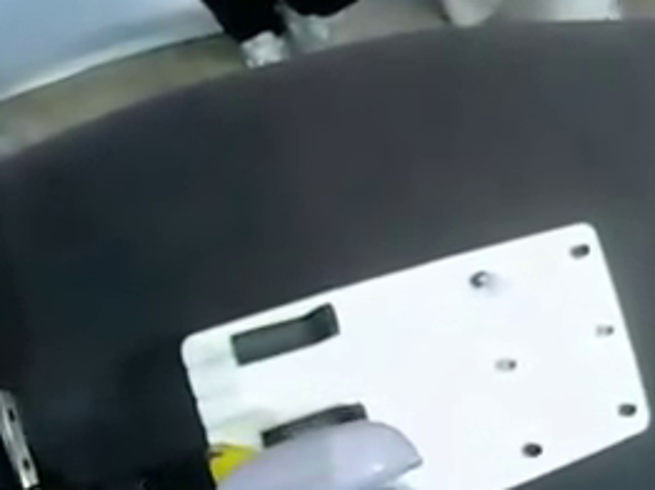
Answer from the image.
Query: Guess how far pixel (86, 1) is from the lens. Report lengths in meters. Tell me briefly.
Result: That's 1.172 m.
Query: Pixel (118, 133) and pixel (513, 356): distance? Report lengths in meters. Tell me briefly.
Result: roughly 0.324 m
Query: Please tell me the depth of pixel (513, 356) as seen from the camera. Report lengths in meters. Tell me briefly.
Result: 0.323 m from the camera.
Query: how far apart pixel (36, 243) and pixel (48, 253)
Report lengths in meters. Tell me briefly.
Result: approx 0.015 m
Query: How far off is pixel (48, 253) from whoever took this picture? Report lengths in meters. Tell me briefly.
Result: 0.349 m from the camera.
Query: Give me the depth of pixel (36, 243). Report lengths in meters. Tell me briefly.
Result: That's 0.351 m.
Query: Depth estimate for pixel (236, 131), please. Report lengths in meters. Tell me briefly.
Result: Maybe 0.371 m.
